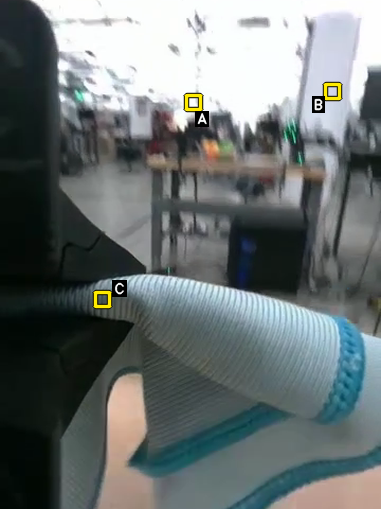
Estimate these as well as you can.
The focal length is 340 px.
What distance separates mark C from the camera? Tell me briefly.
Around 0.3 feet.
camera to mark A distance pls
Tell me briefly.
Around 13.1 feet.
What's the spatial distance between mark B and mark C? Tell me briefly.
Around 13.7 feet.
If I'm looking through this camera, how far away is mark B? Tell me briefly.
Maybe 11.7 feet.
